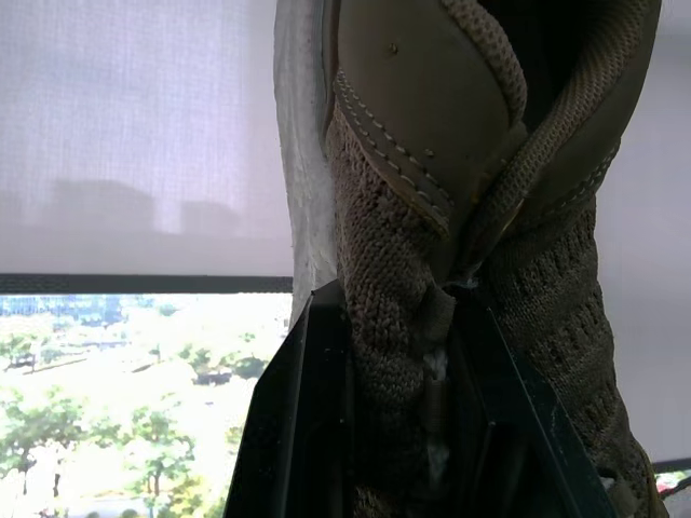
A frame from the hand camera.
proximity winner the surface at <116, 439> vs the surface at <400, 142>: the surface at <400, 142>
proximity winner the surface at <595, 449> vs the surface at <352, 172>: the surface at <352, 172>
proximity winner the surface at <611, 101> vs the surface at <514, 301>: the surface at <611, 101>
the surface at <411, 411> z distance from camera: 7.2 centimetres
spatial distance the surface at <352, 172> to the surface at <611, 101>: 4.1 centimetres
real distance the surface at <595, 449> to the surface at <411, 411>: 4.8 centimetres
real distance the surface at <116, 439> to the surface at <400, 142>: 81.9 centimetres
